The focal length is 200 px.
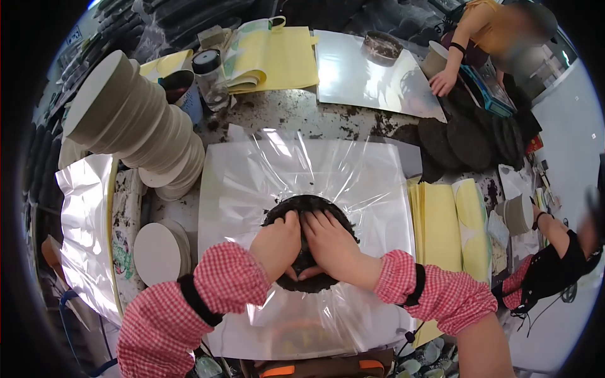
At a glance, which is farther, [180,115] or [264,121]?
[264,121]

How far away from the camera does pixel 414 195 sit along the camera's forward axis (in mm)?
462

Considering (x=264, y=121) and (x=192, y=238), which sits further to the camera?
(x=264, y=121)

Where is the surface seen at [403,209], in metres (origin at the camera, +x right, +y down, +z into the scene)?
(0.219, 0.030, 0.455)

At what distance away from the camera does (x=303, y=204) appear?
36.1 cm

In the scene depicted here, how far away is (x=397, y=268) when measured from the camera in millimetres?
258

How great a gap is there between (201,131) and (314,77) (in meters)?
0.39

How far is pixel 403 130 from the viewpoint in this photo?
21.28 inches

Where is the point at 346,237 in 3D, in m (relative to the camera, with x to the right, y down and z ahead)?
(0.052, 0.070, 0.335)

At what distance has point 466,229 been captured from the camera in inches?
18.37

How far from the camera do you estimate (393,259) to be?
28.4 cm

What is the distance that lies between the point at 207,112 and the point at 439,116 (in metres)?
0.80

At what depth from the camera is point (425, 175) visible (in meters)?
0.50

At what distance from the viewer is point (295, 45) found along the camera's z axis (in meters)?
0.58

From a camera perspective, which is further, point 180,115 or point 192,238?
point 192,238

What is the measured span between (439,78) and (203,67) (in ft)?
2.56

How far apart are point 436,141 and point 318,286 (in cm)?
54.5

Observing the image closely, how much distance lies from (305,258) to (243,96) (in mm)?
491

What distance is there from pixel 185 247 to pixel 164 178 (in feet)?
0.53

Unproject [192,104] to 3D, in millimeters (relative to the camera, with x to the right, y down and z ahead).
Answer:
(-325, -243, 388)

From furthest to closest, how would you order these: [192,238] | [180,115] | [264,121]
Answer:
[264,121], [192,238], [180,115]

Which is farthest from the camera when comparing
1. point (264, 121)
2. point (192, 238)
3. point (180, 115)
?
point (264, 121)

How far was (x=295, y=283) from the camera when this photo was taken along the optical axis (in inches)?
12.38
